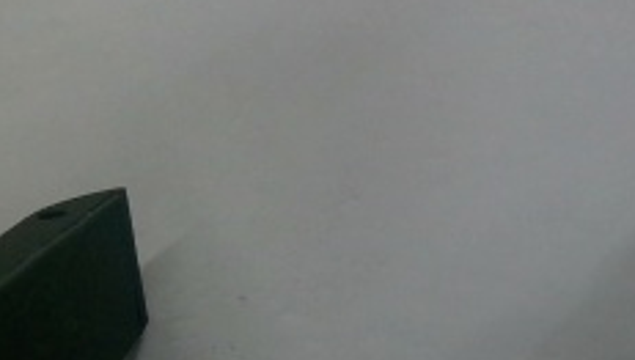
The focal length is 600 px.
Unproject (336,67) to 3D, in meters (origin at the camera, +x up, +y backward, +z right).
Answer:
(0.022, -0.120, 0.004)

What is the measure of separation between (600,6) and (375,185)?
6.4 centimetres

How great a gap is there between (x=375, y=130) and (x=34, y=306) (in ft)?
0.212

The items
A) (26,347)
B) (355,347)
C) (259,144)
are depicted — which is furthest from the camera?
(259,144)

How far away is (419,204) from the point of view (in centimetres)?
10.4

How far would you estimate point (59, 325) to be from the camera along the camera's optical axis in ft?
0.233

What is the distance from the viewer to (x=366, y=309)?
0.314 feet

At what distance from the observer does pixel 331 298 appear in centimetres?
9.7

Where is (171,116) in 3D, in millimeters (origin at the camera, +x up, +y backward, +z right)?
(12, -118, -27)

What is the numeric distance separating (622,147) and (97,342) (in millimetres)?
93

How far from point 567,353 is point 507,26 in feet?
0.222

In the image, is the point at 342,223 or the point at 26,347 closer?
the point at 26,347

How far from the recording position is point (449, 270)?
0.319ft

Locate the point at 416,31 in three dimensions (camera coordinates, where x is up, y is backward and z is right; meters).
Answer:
(0.030, -0.123, 0.020)

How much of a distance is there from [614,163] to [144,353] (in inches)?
3.44

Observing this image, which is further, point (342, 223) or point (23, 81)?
point (23, 81)

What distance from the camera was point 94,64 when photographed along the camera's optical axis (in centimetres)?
12.5

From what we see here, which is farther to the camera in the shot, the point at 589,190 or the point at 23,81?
the point at 23,81

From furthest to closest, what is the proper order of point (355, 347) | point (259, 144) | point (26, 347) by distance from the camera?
point (259, 144)
point (355, 347)
point (26, 347)

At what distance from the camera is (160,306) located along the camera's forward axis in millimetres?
100

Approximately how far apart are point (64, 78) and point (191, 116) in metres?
0.027

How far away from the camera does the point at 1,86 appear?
125 millimetres

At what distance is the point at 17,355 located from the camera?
0.065 meters
